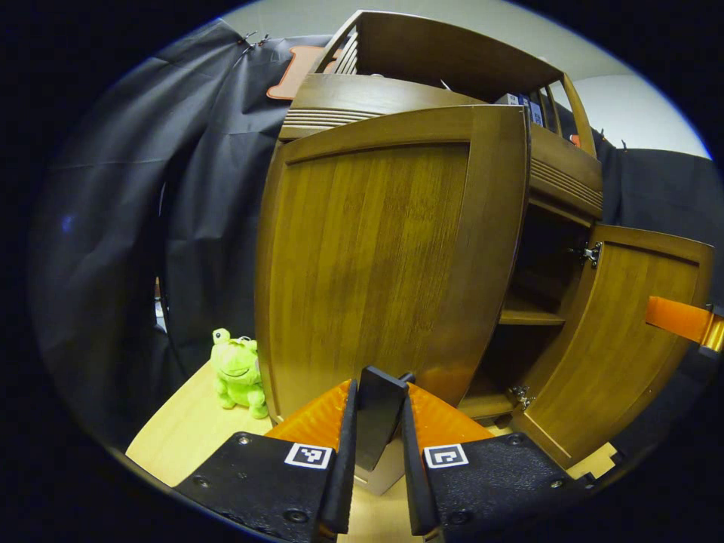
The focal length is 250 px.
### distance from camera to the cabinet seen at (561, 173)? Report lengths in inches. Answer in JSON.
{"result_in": 9.2}

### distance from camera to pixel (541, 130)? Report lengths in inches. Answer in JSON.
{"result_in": 8.7}

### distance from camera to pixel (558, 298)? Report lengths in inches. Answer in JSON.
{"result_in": 13.7}

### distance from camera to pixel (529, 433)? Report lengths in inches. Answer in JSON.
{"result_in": 11.5}

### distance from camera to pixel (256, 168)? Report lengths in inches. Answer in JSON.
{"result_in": 22.5}

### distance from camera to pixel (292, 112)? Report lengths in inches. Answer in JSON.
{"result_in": 8.8}

